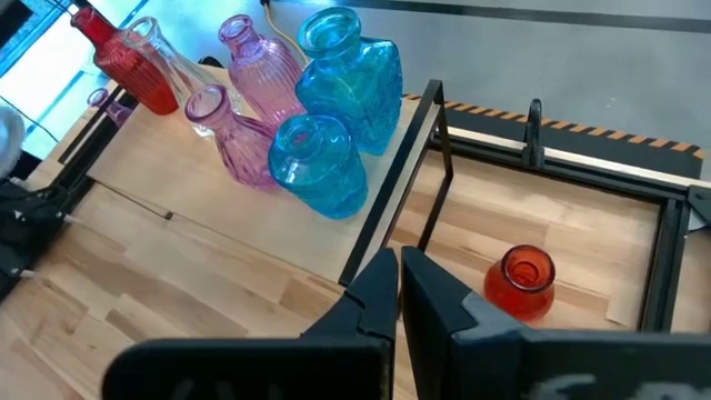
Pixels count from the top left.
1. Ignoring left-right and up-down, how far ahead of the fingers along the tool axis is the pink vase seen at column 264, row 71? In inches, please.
Still 9.1 inches.
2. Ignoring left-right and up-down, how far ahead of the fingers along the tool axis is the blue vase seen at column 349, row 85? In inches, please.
Still 7.2 inches.
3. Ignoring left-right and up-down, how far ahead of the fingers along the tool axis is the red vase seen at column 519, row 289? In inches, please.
Still 6.6 inches.
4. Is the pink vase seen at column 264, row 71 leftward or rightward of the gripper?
Pretty sure it's left.
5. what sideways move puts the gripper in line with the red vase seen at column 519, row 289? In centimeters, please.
12.4 centimeters to the right.
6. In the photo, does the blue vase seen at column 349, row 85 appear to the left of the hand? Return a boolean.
True
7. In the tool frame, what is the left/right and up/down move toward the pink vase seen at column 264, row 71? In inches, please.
The in-plane displacement from the gripper axis to the pink vase seen at column 264, row 71 amounts to 3.7 inches to the left and 2.0 inches up.
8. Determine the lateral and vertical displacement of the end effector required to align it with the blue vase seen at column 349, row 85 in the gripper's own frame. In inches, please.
Move 0.8 inches to the left and 1.7 inches up.
